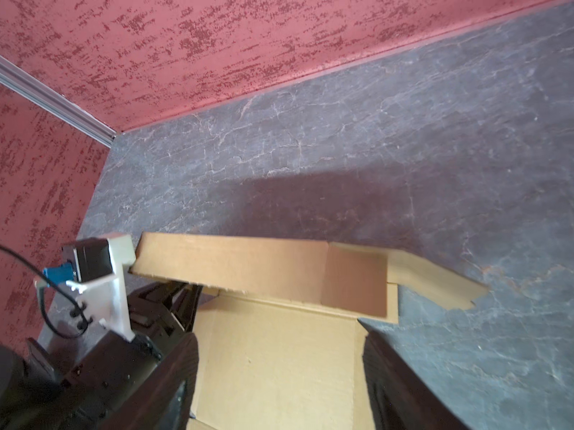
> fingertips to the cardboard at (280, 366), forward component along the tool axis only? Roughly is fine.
11 cm along the approach axis.
